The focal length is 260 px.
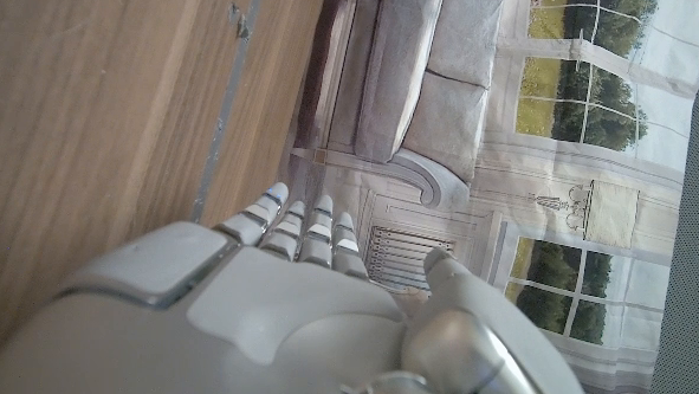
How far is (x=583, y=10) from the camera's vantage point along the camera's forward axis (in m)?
0.542

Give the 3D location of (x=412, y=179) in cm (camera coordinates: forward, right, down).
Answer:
(52.8, 12.6, -3.2)

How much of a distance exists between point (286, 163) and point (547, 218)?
522mm

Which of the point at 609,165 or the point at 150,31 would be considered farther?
the point at 609,165

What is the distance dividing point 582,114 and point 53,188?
2.391 feet

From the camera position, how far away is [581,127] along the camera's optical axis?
521 mm

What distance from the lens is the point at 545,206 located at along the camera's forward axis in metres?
0.519

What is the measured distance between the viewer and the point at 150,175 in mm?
162

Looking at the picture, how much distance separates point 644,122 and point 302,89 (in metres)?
0.699

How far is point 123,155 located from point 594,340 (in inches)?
29.65

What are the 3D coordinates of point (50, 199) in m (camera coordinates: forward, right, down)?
(0.108, -0.122, 0.001)

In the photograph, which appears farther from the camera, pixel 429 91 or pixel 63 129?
pixel 429 91

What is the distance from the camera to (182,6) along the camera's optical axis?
0.514ft

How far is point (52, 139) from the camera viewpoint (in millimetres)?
104

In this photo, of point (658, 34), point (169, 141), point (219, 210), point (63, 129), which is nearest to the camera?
point (63, 129)

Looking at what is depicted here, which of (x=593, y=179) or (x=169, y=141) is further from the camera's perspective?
(x=593, y=179)

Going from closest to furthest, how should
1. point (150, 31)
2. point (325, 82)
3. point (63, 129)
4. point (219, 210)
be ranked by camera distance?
point (63, 129) → point (150, 31) → point (219, 210) → point (325, 82)

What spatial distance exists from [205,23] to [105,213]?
0.128 meters

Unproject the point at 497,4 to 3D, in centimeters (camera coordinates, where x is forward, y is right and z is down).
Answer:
(56.0, 31.1, -37.5)

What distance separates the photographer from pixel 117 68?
0.124 m

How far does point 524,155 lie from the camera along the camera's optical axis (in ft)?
1.733

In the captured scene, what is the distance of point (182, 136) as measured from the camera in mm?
185

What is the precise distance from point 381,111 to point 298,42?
18.3 cm
